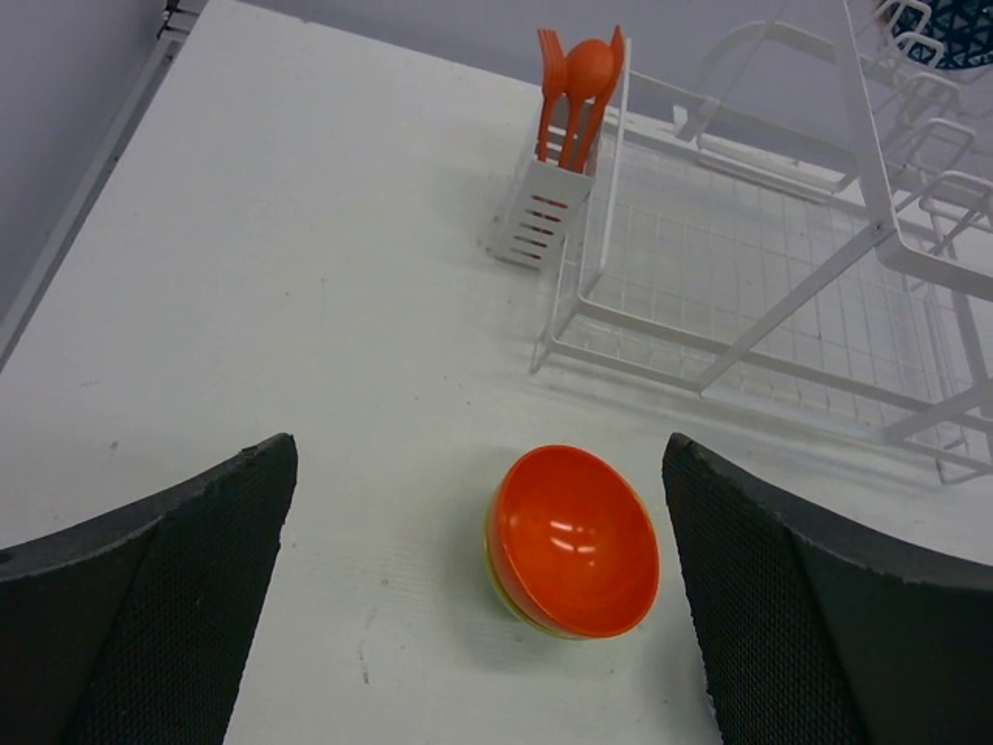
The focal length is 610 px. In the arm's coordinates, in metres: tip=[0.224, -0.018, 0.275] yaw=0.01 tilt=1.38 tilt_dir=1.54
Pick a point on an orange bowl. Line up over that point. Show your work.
Orange bowl: pixel (570, 536)
Spot straight below the gripper: (388, 632)
Error right in the picture ≈ 0.106 m
Error up in the picture ≈ 0.056 m
Picture right, in the arm's axes = (cos(yaw), sin(yaw)) = (cos(0.01), sin(0.01)) = (1.000, 0.010)
Picture up, in the arm's axes = (-sin(yaw), cos(yaw)) = (-0.010, 1.000)
Move = error right × picture right + error up × picture up = 0.106 × (1.000, 0.010) + 0.056 × (-0.010, 1.000) = (0.105, 0.057) m
New position = tip + move = (0.224, -0.018) + (0.105, 0.057) = (0.329, 0.039) m
Distance to move = √(0.105² + 0.057²) = 0.119 m
Lined up to begin with (within 0.02 m)? 0.119 ≥ 0.02, so no
